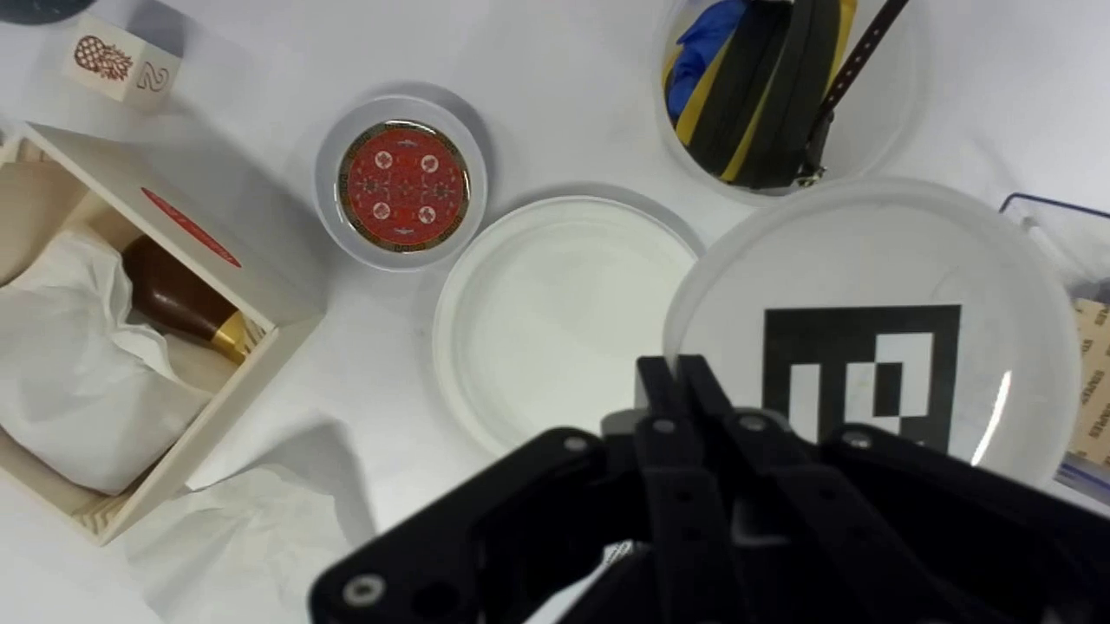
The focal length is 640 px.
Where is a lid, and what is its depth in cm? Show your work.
Pixel: (399, 178)
Opposite edges: (361, 106), (439, 260)
Size in pixels = sqrt((439 - 361)**2 + (260 - 106)**2) = 173 px
True size ~ 8.6 cm
Distance from the camera = focal length * true size / size in pixels = 640 * 8.6 / 173 = 31.8 cm
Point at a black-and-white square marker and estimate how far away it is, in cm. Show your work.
Pixel: (857, 360)
Opposite edges: (764, 367), (955, 378)
Size in pixels = sqrt((955 - 764)**2 + (378 - 367)**2) = 191 px
True size ~ 5.5 cm
Distance from the camera = focal length * true size / size in pixels = 640 * 5.5 / 191 = 18.4 cm
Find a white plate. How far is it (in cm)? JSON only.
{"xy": [564, 278], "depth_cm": 34.3}
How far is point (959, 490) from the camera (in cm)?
10.4
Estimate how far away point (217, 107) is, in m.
0.32
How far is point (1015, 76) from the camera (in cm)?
33.4
